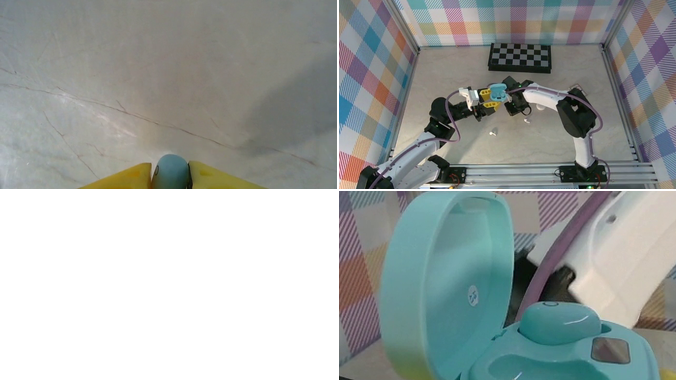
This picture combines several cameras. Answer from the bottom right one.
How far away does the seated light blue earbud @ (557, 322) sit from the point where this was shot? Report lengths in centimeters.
8.3 cm

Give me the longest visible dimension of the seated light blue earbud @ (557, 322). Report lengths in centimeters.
1.9 cm

